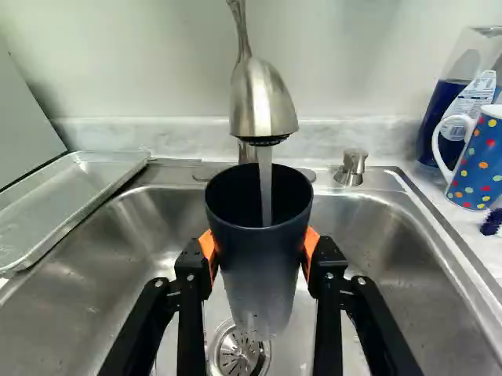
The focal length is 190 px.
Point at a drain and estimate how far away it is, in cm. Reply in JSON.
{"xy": [236, 356], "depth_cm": 34.4}
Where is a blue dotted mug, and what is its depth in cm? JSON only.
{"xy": [474, 182], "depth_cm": 28.1}
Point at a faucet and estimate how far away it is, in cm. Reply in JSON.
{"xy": [349, 172], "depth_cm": 36.5}
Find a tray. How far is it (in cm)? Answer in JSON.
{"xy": [44, 205], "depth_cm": 35.6}
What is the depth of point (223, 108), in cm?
43.0
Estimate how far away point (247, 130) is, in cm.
13.1
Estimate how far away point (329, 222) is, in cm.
38.3
